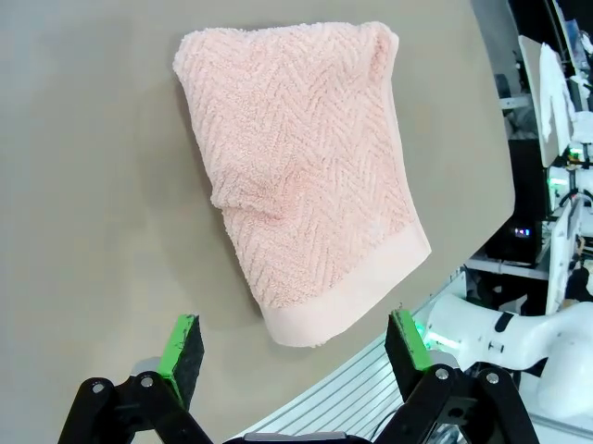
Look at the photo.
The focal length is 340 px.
[INFO] farther of the surface at 174,230 and the surface at 38,242: the surface at 174,230
[INFO] straight-line distance the surface at 38,242 to the surface at 377,18: 44.4 cm
[INFO] the towel at pixel 301,177 distance from lens: 24.2 cm
[INFO] camera-to-surface at 377,18 distance: 37.0 cm
[INFO] the surface at 207,308 depth: 27.1 cm
[INFO] the surface at 205,215 z distance from camera: 26.7 cm
